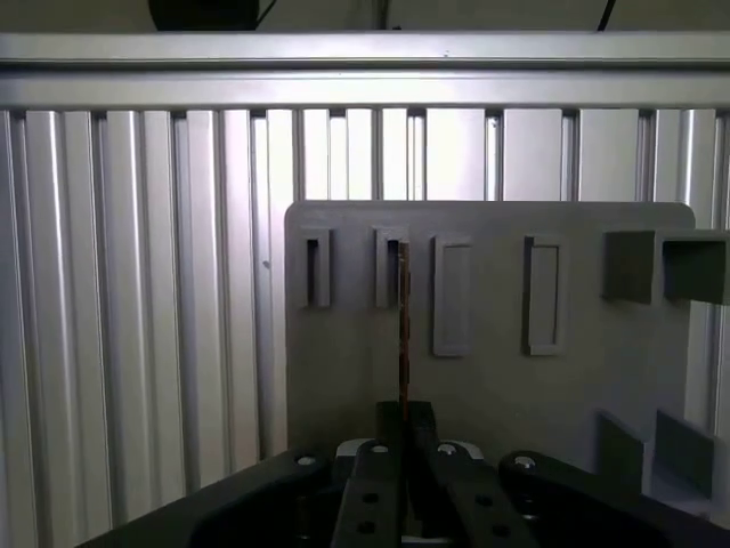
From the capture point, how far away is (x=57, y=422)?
23.3cm

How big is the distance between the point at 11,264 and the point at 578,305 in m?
0.29

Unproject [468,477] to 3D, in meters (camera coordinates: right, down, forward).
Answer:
(0.023, 0.045, 0.101)

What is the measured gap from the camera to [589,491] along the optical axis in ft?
0.32

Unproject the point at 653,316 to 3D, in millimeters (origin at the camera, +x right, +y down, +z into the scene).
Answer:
(146, 19, 228)

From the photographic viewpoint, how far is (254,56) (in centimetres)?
22.1

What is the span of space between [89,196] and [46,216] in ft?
0.08

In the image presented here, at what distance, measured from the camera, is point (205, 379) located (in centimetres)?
23.3

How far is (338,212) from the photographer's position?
8.63 inches

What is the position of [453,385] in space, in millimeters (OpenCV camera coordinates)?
(44, 54, 227)

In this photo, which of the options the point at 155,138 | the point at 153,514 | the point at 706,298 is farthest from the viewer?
the point at 155,138

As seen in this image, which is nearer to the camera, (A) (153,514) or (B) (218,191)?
(A) (153,514)

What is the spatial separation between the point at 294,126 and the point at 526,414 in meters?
0.19

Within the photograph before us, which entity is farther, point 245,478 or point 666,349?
point 666,349

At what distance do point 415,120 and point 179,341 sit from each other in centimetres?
16.6

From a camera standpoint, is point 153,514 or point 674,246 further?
point 674,246

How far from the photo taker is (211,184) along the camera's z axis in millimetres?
226

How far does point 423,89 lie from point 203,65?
0.11 metres

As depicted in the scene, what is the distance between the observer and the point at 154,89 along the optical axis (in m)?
0.22

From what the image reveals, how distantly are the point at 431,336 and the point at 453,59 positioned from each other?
13.7 centimetres

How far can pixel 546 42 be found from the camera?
22.3 cm

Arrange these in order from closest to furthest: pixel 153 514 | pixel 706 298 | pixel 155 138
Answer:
pixel 153 514
pixel 706 298
pixel 155 138

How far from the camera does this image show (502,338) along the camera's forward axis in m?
0.23
